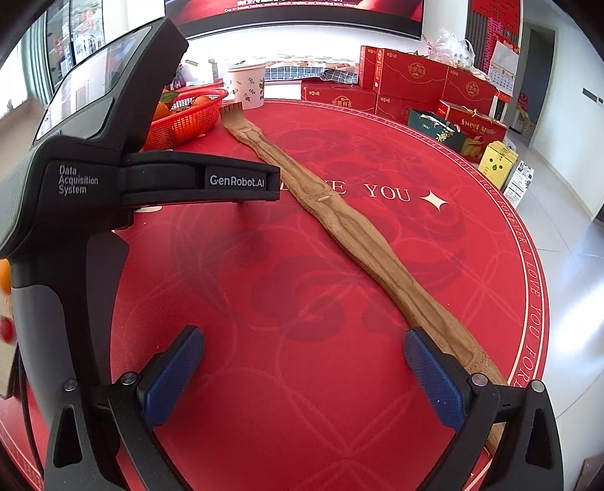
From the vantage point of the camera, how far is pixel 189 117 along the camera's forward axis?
0.240 m

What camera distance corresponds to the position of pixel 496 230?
0.167 m

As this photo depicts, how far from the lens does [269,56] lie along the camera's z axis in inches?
50.40

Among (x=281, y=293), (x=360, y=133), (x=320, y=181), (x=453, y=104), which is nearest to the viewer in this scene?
(x=281, y=293)

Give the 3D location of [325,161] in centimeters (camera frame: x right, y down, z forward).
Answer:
(2.3, -8.3, 22.6)

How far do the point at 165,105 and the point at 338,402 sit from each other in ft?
1.237

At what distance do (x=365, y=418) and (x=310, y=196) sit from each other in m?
0.146

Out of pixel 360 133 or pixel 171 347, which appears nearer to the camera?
pixel 171 347

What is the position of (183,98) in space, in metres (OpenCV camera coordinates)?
(-0.203, -0.258, 0.321)

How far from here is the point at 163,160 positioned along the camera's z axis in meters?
0.067

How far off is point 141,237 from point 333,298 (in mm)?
154

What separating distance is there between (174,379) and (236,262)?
8.2 cm

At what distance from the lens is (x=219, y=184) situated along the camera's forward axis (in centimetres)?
9.3

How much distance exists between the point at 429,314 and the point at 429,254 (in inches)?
2.05

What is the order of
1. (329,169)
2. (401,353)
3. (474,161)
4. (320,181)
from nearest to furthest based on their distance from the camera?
(401,353), (320,181), (329,169), (474,161)

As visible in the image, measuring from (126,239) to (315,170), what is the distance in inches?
6.98

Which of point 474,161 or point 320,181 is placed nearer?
point 320,181

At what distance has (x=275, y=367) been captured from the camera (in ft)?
0.335

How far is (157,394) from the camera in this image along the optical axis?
0.059 m

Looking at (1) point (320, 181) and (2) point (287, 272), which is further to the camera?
(1) point (320, 181)

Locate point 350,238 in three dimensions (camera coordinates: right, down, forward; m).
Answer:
(0.030, -0.004, 0.146)

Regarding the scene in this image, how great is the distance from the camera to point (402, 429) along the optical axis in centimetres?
7.9

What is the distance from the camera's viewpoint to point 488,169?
913mm
